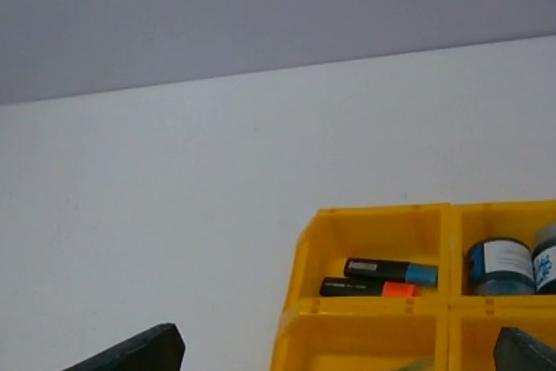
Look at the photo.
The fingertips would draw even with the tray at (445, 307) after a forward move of 8.1 inches.
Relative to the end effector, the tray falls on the right.
